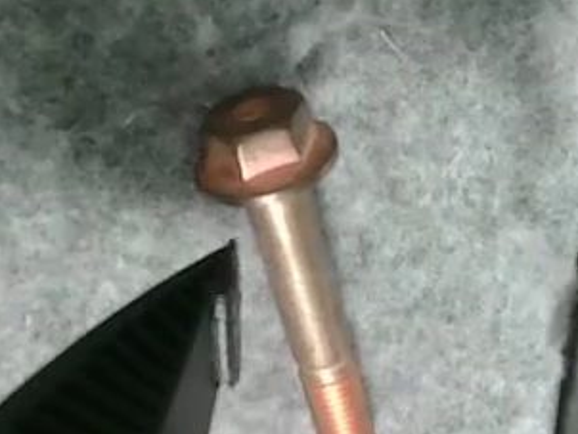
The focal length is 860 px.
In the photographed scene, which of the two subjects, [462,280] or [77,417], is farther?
[462,280]

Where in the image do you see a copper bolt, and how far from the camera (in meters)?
(288,264), 0.130 meters

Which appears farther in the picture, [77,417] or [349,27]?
[349,27]

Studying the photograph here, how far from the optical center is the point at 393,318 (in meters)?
0.153

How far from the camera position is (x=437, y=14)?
0.439ft

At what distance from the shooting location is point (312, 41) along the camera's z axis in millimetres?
127

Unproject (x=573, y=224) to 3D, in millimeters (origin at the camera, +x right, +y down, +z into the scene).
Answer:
(53, 1, 162)

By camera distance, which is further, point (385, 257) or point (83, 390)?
point (385, 257)

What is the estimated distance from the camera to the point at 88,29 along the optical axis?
0.114 meters

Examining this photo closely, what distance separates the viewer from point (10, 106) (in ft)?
0.372

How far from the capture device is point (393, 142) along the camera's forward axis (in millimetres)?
139

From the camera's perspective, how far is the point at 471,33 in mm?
138

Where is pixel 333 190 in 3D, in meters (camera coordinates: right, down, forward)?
(0.007, -0.004, 0.138)

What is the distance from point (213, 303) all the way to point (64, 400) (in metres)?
0.028

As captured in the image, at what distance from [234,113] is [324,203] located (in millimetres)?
27

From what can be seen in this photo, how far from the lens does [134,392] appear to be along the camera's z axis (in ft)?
0.334

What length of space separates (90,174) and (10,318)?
24 millimetres
